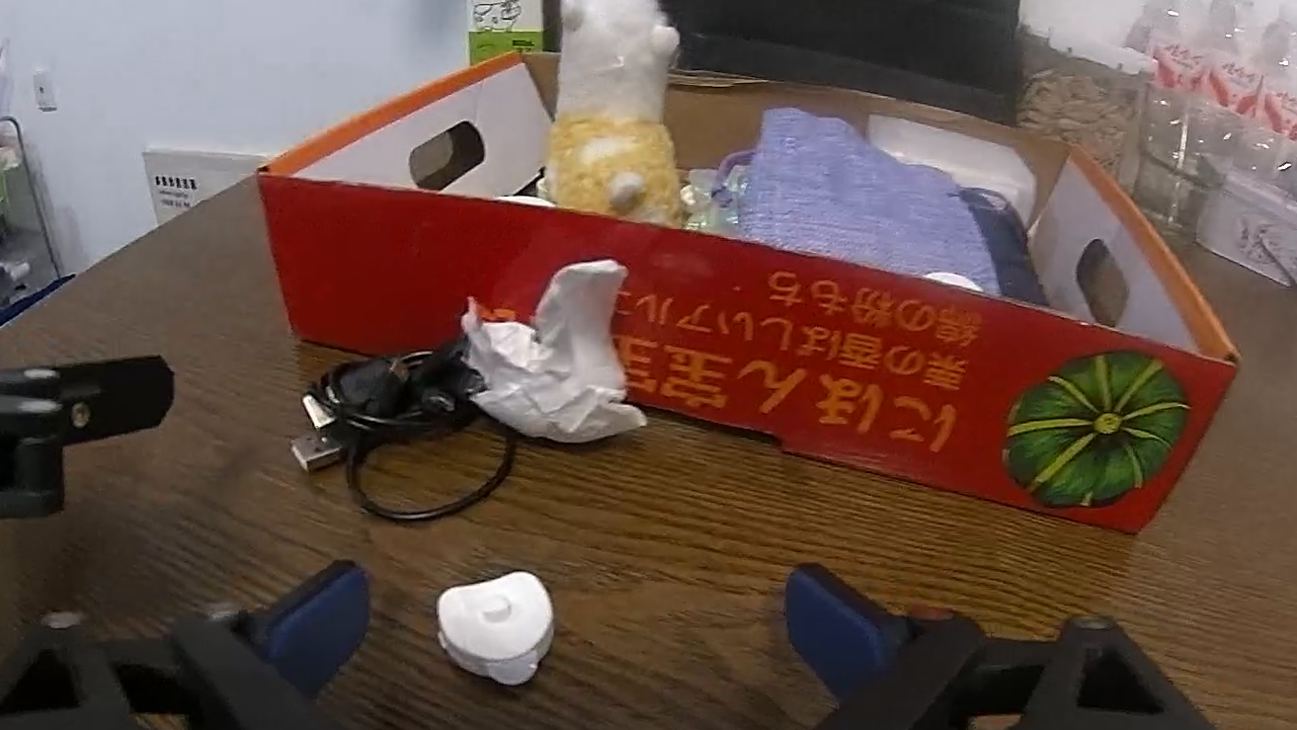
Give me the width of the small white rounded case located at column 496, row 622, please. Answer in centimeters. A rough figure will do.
3 cm
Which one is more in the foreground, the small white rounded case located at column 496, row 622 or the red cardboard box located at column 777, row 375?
the small white rounded case
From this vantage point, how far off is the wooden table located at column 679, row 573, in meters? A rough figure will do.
0.19 m
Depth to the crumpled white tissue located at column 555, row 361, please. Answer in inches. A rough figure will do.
8 in
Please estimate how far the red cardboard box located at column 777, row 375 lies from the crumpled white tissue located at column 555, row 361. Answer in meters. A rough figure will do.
0.06 m
